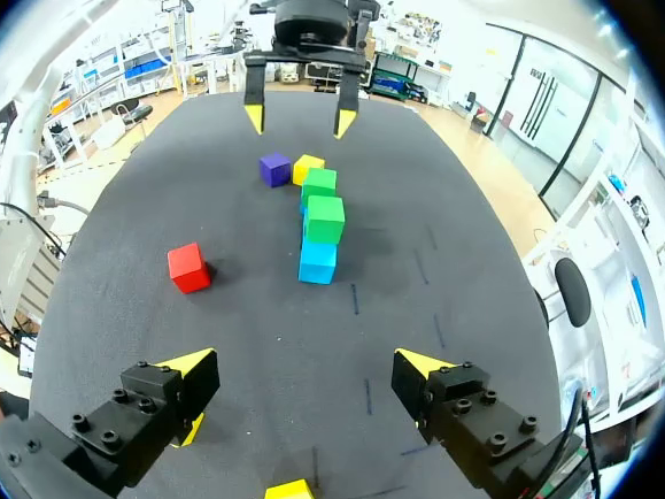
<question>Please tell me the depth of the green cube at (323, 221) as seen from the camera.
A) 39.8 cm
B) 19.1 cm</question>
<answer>B)</answer>
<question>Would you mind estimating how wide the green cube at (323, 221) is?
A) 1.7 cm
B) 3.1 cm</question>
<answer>B)</answer>
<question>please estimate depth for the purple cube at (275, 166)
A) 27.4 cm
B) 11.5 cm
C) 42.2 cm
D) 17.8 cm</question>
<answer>A)</answer>
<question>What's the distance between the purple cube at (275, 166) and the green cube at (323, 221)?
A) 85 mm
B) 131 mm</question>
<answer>B)</answer>
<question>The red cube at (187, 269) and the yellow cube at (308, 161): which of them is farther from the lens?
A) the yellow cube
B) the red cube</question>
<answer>A)</answer>
